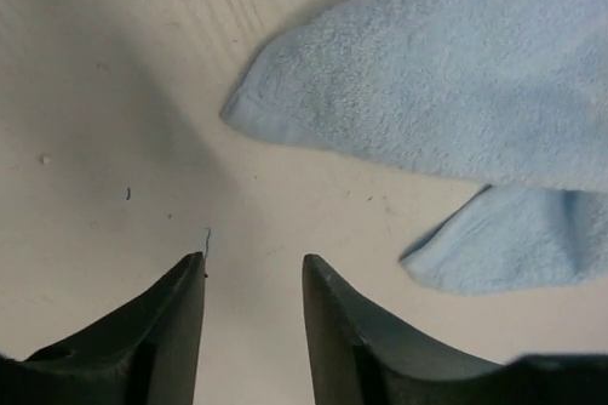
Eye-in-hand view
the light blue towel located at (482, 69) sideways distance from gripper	right by 9 cm
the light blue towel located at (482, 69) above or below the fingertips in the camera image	above
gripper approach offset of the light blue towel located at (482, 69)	7 cm
